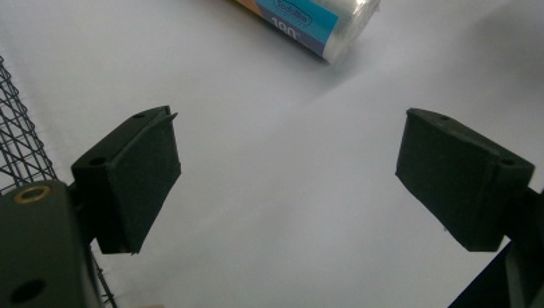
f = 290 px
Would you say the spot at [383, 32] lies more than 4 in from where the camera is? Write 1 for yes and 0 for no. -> 1
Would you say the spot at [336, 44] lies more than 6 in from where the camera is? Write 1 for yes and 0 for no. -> 1
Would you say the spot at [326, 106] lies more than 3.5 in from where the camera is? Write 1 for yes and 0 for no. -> 1
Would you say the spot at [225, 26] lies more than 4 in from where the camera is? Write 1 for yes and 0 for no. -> 1
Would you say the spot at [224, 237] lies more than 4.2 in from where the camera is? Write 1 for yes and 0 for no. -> 1
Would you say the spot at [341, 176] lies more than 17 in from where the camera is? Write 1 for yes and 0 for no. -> 0
